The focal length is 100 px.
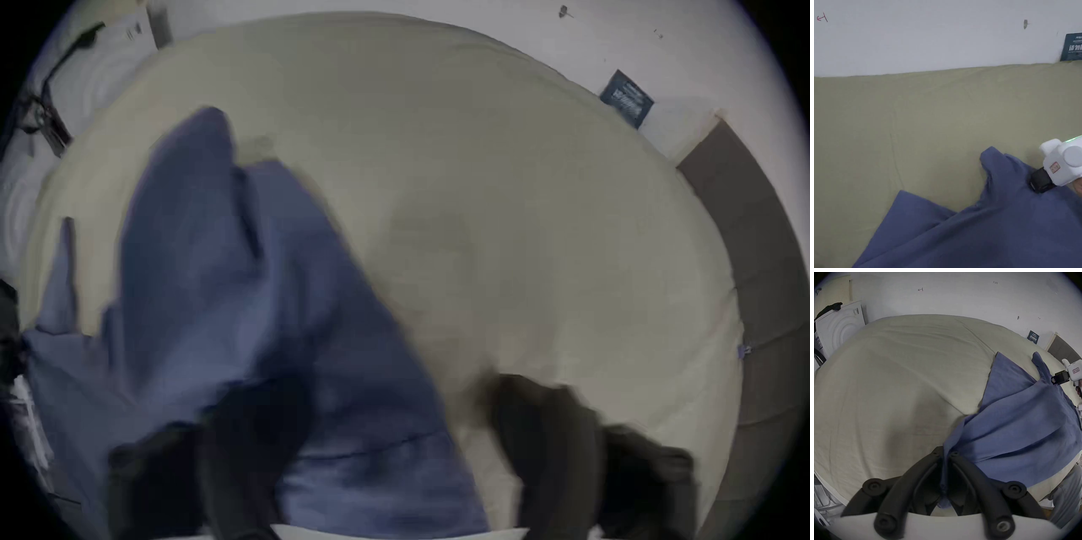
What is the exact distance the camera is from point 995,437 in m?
0.12

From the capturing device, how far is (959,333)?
0.985 feet

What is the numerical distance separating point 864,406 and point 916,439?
109 millimetres

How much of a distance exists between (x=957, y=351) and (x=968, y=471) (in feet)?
0.79

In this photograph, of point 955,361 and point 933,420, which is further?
point 955,361

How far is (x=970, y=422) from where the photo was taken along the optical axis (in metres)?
0.13

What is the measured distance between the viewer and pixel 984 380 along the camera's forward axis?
179mm

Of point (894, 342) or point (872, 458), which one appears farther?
point (894, 342)

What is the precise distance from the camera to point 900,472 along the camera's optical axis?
0.302 feet

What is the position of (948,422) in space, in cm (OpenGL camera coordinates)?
(0.0, -2.2, -13.0)

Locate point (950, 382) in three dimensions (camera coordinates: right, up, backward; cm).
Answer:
(0.4, 4.0, -16.5)

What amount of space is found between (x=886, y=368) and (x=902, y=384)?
0.230ft

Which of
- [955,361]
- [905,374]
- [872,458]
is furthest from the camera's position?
[955,361]

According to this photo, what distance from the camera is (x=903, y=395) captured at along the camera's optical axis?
0.14 m

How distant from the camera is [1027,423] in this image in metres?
0.14

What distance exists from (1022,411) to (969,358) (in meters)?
0.16

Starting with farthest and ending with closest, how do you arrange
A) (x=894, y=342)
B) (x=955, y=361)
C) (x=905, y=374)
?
1. (x=894, y=342)
2. (x=955, y=361)
3. (x=905, y=374)

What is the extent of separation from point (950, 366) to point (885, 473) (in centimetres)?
20.5

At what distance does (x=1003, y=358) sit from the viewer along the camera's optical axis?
0.22 meters

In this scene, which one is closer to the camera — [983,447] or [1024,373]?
[983,447]

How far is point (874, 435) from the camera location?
108 millimetres

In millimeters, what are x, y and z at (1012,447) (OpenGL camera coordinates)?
(98, -62, -120)

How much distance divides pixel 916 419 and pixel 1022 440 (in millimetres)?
168
